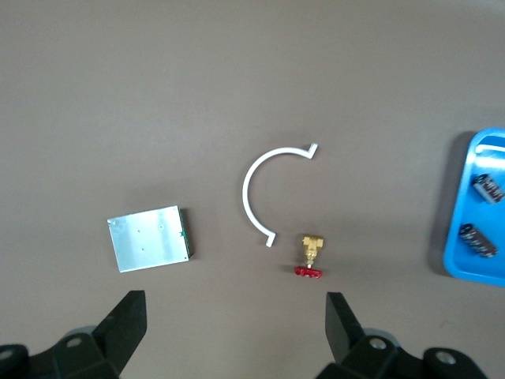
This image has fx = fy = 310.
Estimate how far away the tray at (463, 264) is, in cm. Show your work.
Actual size: about 24.6 cm
Edges: (474, 137), (474, 280)
Apparent size = 280 - 137 = 143 px
Depth = focal length * actual size / apparent size = 310 * 24.6 / 143 = 53.3 cm
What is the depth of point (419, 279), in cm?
56.2
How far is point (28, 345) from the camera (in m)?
0.601
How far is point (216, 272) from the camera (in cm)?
57.6
